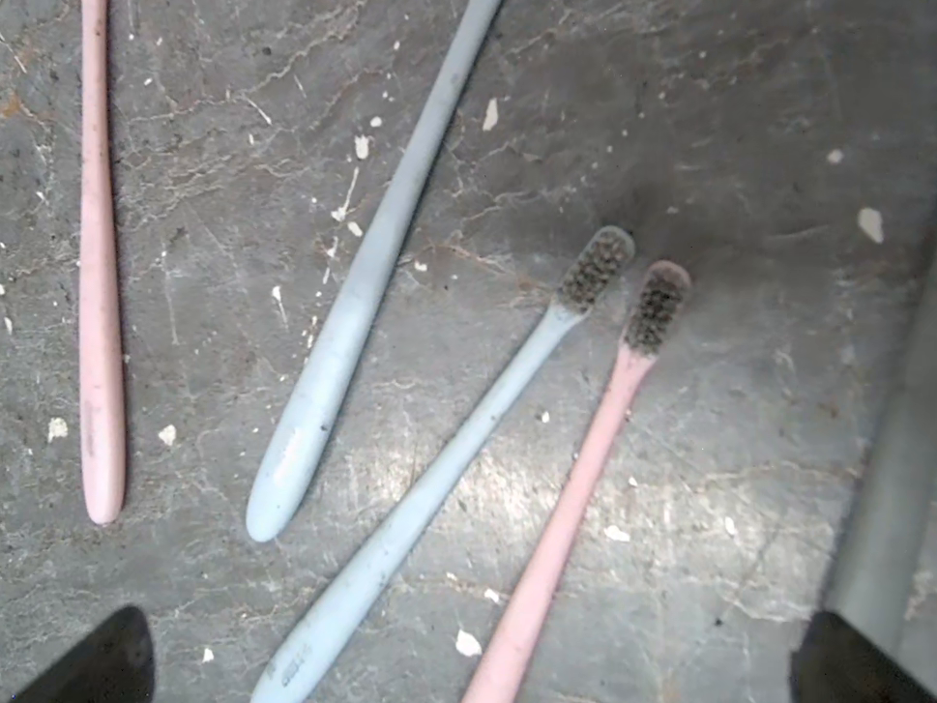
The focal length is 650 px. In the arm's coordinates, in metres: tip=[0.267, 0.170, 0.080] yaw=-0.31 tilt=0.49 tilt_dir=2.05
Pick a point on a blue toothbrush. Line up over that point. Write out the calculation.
Blue toothbrush: at (421, 510)
Going straight down, the gripper lands at: (589, 459)
Offset right in the image ~ -0.045 m
Offset up in the image ~ -0.020 m
Image right, in the arm's axes = (cos(yaw), sin(yaw)) = (cos(-0.31), sin(-0.31)) = (0.952, -0.305)
Image up, in the arm's axes = (-sin(yaw), cos(yaw)) = (0.305, 0.952)
Move = offset right * image right + offset up * image up = -0.045 * (0.952, -0.305) + (-0.020) * (0.305, 0.952) = (-0.049, -0.005) m
Target = tip + move = (0.267, 0.170) + (-0.049, -0.005) = (0.218, 0.165) m
Length of the move = sqrt((-0.049)**2 + (-0.005)**2) = 0.049 m
Lined up before moving (within 0.02 m)? 0.049 >= 0.02, so no
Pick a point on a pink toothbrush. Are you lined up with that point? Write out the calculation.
Pink toothbrush: at (555, 540)
Going straight down, the gripper lands at: (589, 459)
Offset right in the image ~ -0.009 m
Offset up in the image ~ -0.022 m
Image right, in the arm's axes = (cos(yaw), sin(yaw)) = (cos(-0.31), sin(-0.31)) = (0.952, -0.305)
Image up, in the arm's axes = (-sin(yaw), cos(yaw)) = (0.305, 0.952)
Move = offset right * image right + offset up * image up = -0.009 * (0.952, -0.305) + (-0.022) * (0.305, 0.952) = (-0.015, -0.018) m
Target = tip + move = (0.267, 0.170) + (-0.015, -0.018) = (0.252, 0.152) m
Length of the move = sqrt((-0.015)**2 + (-0.018)**2) = 0.023 m
Lined up (within 0.02 m)? 0.023 >= 0.02, so no
